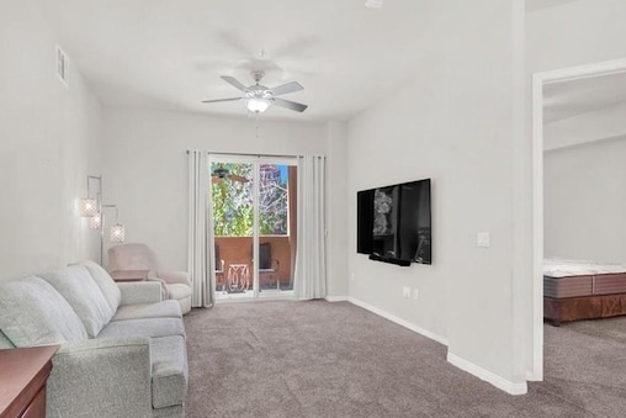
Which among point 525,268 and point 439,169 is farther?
point 439,169

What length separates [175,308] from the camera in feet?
11.6

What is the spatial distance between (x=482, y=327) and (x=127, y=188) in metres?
4.84

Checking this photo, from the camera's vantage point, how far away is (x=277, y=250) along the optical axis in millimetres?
6523

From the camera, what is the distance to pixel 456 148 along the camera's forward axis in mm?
3576

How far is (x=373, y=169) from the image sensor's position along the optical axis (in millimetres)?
5720

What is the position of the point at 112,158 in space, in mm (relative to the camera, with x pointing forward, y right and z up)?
(5546, -2889, 725)

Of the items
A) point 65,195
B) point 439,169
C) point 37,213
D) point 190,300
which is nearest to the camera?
point 37,213

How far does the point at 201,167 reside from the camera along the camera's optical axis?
590 centimetres

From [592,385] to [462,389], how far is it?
1.01 metres

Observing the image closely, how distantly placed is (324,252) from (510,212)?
373cm

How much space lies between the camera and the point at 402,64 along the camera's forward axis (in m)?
4.39

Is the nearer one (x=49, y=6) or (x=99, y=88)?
(x=49, y=6)

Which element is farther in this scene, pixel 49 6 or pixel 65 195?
pixel 65 195

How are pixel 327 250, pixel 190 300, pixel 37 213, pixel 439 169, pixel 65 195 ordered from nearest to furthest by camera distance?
pixel 37 213 → pixel 65 195 → pixel 439 169 → pixel 190 300 → pixel 327 250

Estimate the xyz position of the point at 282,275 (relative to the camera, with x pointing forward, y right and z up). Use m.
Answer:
(6.56, -0.52, -1.12)

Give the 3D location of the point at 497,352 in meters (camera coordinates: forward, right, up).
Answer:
(3.06, 1.39, -1.09)

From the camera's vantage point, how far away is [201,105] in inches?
218

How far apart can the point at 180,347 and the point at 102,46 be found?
295cm

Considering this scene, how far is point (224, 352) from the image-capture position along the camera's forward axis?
370cm

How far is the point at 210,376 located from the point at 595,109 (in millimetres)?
6448

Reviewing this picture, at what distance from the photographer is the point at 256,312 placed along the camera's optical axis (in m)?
5.39

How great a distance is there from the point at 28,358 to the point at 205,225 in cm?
422
